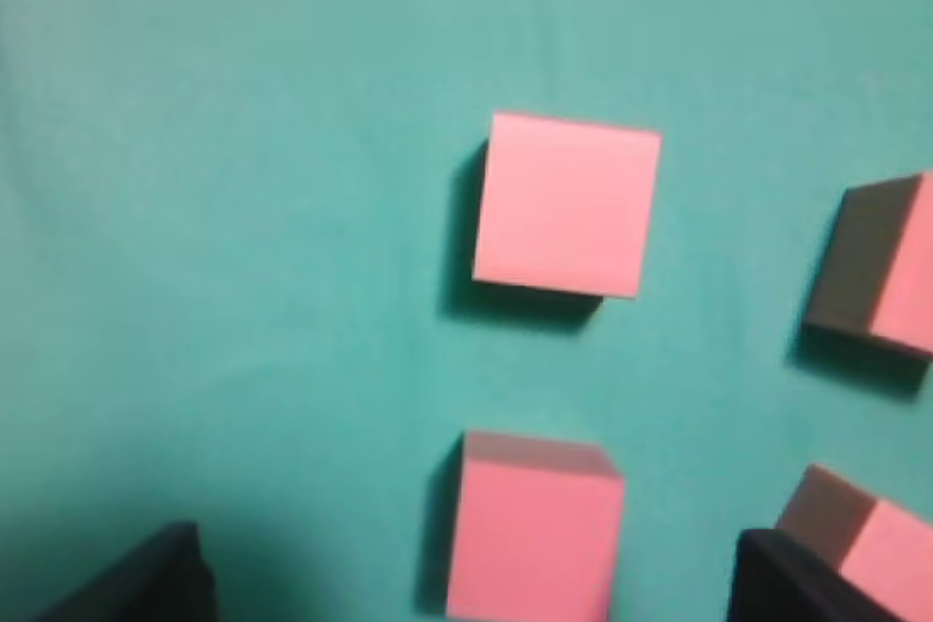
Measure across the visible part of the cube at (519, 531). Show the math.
Physical size ≈ 3.0 cm
Opposite edges: (455, 523), (615, 543)
Apparent size = √((615 - 455)² + (543 - 523)²) = 161 px
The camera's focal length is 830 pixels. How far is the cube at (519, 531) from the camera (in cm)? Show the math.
Depth = focal length · physical size / apparent size = 830 · 3.0 / 161 = 15.5 cm
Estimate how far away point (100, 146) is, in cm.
17.5
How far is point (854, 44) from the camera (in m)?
0.175
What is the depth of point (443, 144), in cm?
17.6
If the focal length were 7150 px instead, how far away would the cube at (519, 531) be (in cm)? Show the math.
Depth = focal length · physical size / apparent size = 7150 · 3.0 / 161 = 133.2 cm
